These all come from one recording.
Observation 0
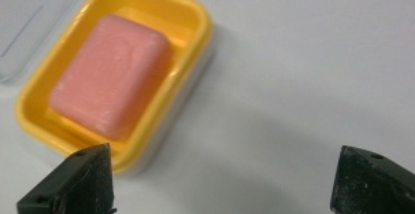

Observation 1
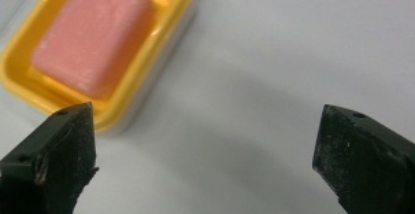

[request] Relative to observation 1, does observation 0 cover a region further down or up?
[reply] up
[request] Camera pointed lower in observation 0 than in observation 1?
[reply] no
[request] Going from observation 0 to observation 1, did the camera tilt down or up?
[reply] down
